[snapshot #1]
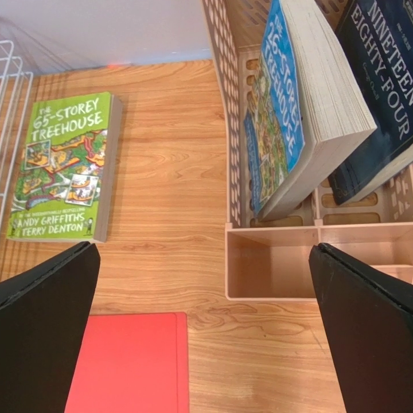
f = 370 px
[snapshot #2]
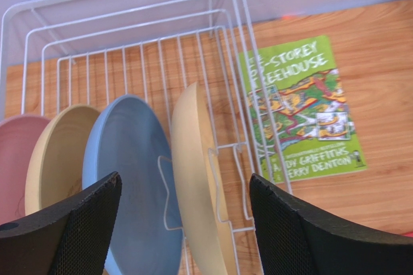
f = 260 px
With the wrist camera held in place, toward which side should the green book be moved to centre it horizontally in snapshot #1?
Right
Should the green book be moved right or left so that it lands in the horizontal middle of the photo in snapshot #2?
Left
